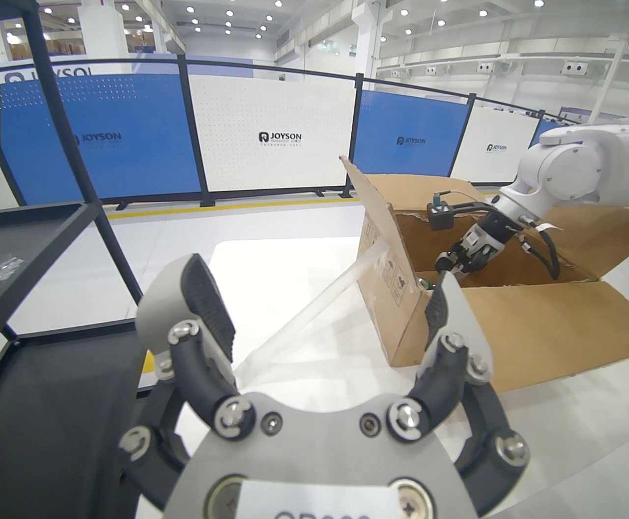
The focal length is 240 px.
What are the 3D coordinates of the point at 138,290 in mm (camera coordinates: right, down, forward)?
(-465, 77, 585)

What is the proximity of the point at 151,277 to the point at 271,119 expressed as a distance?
5.406ft

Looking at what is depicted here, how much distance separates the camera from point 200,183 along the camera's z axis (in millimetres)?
2187

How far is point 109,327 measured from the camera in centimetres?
60.5

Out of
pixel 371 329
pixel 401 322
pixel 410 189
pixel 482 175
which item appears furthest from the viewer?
pixel 482 175

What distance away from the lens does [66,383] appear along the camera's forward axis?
489 millimetres

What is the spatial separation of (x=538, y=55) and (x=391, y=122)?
476.9cm

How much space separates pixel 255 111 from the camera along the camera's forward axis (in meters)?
2.005

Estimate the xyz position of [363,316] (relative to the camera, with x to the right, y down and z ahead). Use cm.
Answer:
(8.4, 10.6, 44.5)

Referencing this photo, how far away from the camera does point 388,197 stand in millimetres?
477

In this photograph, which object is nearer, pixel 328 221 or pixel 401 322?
pixel 401 322

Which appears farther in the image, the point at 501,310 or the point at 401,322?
the point at 401,322

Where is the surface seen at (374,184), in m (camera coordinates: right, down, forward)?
(0.117, -0.160, 0.497)

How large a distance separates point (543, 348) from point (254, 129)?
238.7cm

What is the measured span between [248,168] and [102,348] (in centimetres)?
202.8

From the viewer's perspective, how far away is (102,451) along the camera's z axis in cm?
39.7

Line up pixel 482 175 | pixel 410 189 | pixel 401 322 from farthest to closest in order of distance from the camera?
pixel 482 175, pixel 410 189, pixel 401 322

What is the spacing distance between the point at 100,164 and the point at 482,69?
20.540 feet

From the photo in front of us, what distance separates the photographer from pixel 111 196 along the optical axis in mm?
2000

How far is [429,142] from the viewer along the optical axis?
266.4cm

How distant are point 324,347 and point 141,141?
2352mm

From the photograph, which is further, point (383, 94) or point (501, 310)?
point (383, 94)

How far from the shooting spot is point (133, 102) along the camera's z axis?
1685mm
